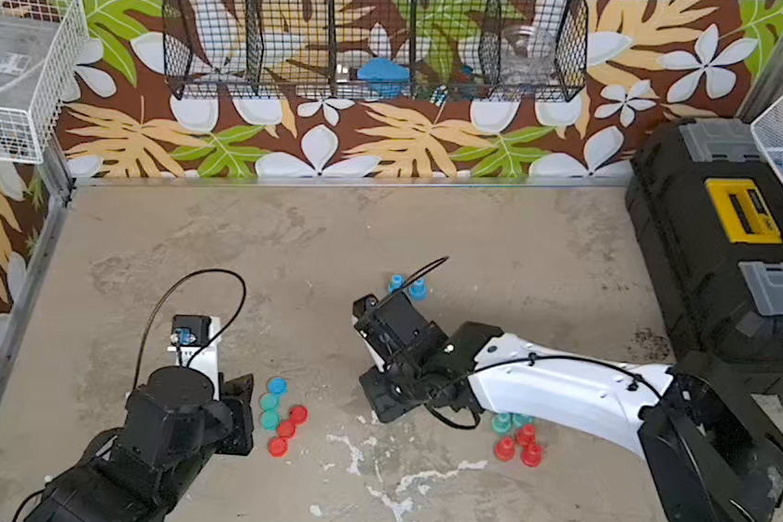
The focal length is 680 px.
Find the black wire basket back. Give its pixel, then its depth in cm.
(335, 24), 98.6 cm
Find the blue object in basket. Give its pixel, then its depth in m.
(384, 76), 0.959 m
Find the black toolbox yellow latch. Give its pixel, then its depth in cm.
(735, 282), 88.2 cm
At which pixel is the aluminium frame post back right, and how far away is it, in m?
(781, 45), 1.043 m
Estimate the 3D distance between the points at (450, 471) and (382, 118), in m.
0.59
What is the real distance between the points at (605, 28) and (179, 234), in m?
0.76
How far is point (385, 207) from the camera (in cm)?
120.5
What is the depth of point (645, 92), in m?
1.12
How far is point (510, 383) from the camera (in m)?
0.61
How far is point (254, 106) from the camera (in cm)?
115.2
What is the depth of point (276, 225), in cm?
117.3
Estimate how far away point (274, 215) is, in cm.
119.2
